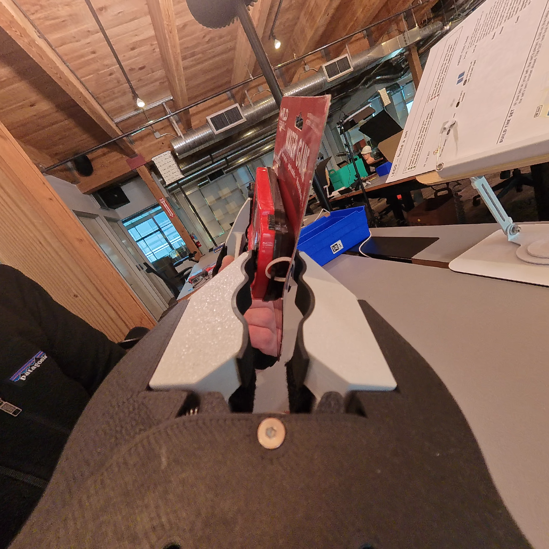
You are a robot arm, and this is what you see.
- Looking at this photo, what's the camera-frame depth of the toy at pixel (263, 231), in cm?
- Roughly 13.1 centimeters from the viewpoint.
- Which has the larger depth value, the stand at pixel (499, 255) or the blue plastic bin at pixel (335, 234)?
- The blue plastic bin, by depth.
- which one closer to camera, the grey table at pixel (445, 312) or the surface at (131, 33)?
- Closer: the grey table at pixel (445, 312)
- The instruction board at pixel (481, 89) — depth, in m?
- 0.349 meters or so.
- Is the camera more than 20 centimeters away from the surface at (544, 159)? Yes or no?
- yes
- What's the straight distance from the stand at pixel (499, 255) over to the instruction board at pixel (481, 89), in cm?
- Somewhere around 25.9 centimeters.
